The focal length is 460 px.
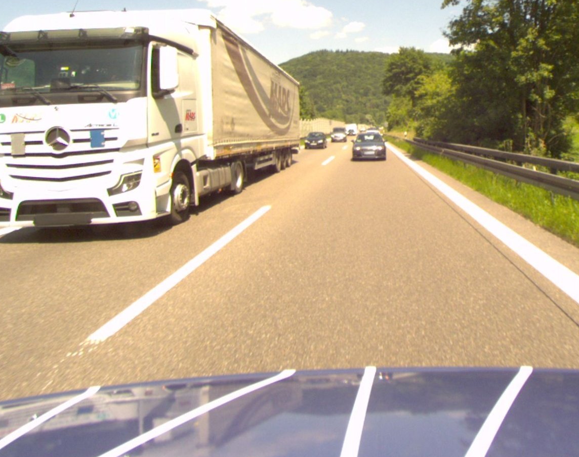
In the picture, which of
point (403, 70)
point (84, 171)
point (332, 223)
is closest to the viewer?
point (84, 171)

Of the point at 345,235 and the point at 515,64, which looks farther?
the point at 515,64

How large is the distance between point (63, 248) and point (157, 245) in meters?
1.44

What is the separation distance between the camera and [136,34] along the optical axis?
23.3 ft

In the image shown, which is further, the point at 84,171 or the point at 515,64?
the point at 515,64

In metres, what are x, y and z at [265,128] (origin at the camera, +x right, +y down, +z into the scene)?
(-0.69, -3.20, 14.74)

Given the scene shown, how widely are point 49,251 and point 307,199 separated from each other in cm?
537

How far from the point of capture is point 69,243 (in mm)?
8222

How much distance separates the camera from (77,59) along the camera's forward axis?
8.65m

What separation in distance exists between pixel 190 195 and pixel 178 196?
0.70m

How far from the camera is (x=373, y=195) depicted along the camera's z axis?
11.3m

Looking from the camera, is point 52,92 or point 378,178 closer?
point 52,92

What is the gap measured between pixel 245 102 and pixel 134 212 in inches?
235

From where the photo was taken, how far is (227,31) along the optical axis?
10.4m

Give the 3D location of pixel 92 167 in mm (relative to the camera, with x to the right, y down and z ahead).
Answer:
(-2745, -928, 7165)

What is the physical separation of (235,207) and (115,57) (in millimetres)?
3939

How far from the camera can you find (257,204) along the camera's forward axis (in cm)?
1093

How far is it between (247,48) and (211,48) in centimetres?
280

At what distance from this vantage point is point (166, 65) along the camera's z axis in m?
7.26

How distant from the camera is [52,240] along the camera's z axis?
27.0ft

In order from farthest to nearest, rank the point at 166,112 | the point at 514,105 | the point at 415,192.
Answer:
the point at 514,105, the point at 415,192, the point at 166,112

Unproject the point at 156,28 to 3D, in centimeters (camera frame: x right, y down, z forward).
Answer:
(-217, -331, 762)

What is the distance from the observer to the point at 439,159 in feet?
59.8
